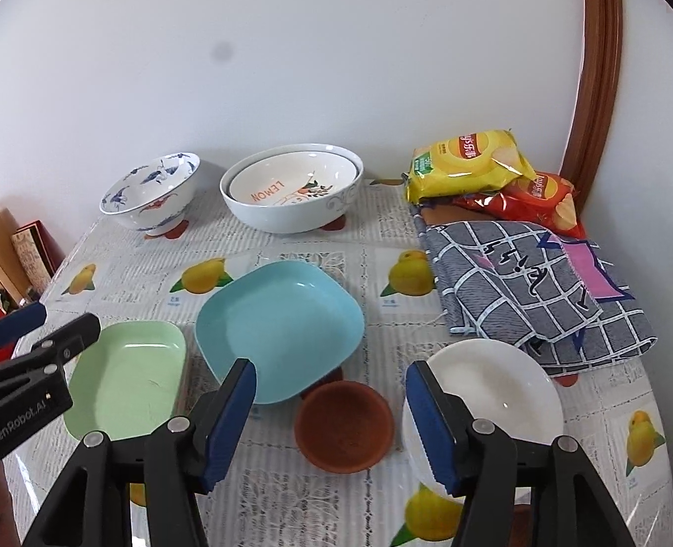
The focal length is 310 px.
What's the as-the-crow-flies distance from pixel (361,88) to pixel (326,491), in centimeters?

Approx. 50.8 centimetres.

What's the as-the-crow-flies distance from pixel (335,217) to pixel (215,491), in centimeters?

Approx. 31.9 centimetres.

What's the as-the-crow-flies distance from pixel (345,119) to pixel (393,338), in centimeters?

Approx. 35.5 centimetres.

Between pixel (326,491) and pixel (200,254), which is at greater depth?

Pixel (200,254).

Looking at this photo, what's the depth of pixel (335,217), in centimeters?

Approx. 37.0 centimetres.

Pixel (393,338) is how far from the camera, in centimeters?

Approx. 28.0 centimetres.

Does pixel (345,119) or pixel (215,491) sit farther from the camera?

Pixel (345,119).

